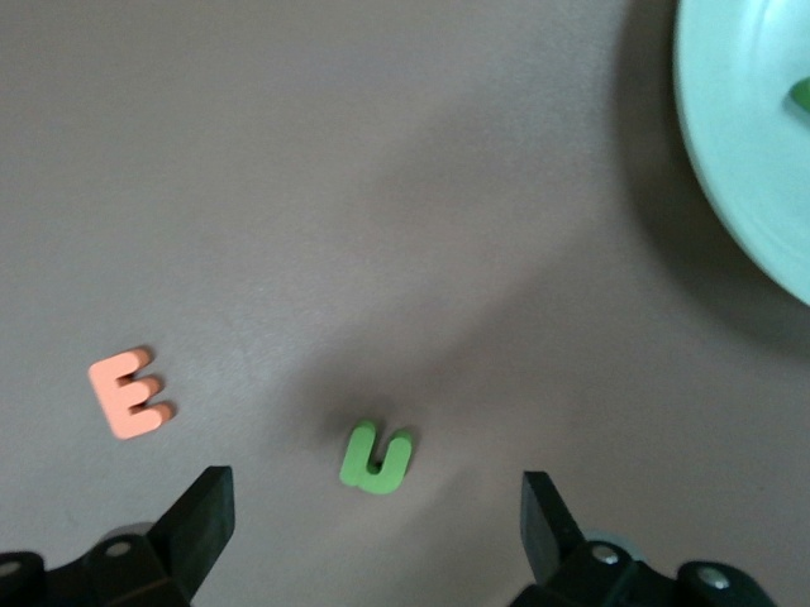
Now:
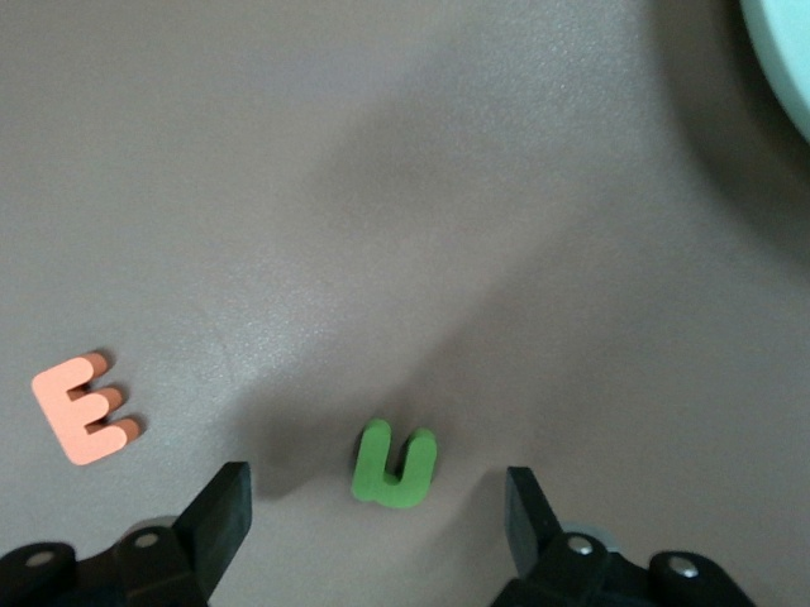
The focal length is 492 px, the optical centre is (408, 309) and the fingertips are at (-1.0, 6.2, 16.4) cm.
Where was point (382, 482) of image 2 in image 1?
[365, 471]
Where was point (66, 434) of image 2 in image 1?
[113, 413]
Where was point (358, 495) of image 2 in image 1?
[345, 480]
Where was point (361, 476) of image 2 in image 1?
[348, 465]
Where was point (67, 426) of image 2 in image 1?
[114, 407]
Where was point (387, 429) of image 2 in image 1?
[373, 428]
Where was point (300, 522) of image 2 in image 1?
[295, 499]
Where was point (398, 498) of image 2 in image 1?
[377, 486]
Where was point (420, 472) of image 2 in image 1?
[397, 466]
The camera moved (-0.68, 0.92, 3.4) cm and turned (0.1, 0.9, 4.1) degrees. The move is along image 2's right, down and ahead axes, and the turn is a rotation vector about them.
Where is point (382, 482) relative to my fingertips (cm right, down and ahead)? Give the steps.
In image 1: (365, 471)
Lens distortion: small
With the camera's turn undone = (365, 471) rotated by (-0.1, -0.9, -4.1) degrees = (369, 475)
Disparity in x = 369 − 382 = -13 px
Pixels from centre = 369 − 408 = -39 px
Depth = (focal length × move right − pixels from centre × move ahead) ÷ disparity = (492 × (-0.68) − (-39) × 3.4) ÷ (-13) = (-334.56 − (-132.6)) ÷ (-13) = -201.96 ÷ (-13) = 15.5 cm
Right of the camera = (x − centre x) × depth ÷ focal length = (382 − 408) × 15.5 ÷ 492 = -0.8 cm
Down from the camera = (y − centre y) × depth ÷ focal length = (482 − 309) × 15.5 ÷ 492 = 5.5 cm
From the fingertips = (right, down, depth) − fingertips = (-0.8, 5.5, 15.5) − (-1.0, 6.2, 16.4) = (0.2, -0.7, -0.9) cm
Would closing now pinch that exact spot? yes
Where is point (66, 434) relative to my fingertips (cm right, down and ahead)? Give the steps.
In image 1: (113, 413)
Lens distortion: small
With the camera's turn undone = (113, 413) rotated by (-0.1, -0.9, -4.1) degrees = (111, 436)
Disparity in x = 111 − 66 = 45 px
Pixels from centre = 111 − 408 = -297 px
Depth = (focal length × move right − pixels from centre × move ahead) ÷ disparity = (492 × (-0.68) − (-297) × 3.4) ÷ 45 = (-334.56 − (-1009.8)) ÷ 45 = 675.24 ÷ 45 = 15.0 cm
Right of the camera ≈ -10.6 cm
Down from the camera ≈ 3.9 cm
From the fingertips = (right, down, depth) − fingertips = (-10.6, 3.9, 15.0) − (-1.0, 6.2, 16.4) = (-9.6, -2.3, -1.4) cm
Would closing now pinch that exact spot? no
